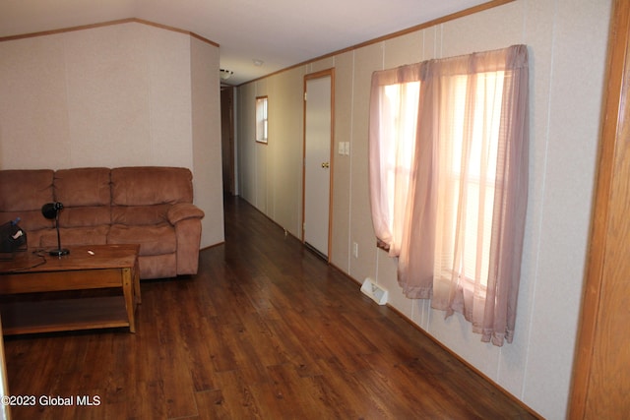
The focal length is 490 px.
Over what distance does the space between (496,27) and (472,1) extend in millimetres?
220

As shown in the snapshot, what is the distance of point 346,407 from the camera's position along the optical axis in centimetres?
256

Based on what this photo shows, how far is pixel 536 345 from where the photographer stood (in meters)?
2.45

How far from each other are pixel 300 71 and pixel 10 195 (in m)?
3.37

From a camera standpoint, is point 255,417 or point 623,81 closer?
point 623,81

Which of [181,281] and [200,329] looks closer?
[200,329]

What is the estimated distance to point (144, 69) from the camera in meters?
5.06

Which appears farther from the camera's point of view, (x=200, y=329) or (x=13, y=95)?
(x=13, y=95)

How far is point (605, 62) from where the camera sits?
2.01 m

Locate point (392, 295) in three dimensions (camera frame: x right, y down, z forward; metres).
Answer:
(0.62, 0.68, 3.91)

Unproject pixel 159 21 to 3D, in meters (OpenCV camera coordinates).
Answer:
(-1.52, -1.86, 4.81)

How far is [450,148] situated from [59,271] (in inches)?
104

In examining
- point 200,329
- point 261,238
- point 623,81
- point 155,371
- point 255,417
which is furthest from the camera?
point 261,238

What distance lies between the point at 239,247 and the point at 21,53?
2.98m

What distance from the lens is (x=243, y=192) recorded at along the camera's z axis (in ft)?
30.6

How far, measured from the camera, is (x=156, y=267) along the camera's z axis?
437cm

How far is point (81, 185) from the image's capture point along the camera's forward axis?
4715 mm

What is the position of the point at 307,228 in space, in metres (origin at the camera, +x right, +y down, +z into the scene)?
(-0.09, 0.23, 5.88)

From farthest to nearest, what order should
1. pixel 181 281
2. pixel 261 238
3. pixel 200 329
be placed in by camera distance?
1. pixel 261 238
2. pixel 181 281
3. pixel 200 329

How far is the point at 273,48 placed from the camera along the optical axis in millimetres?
5219

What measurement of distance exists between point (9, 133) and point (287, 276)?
122 inches

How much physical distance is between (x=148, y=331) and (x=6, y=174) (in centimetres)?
241

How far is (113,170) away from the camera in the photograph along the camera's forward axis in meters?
4.91
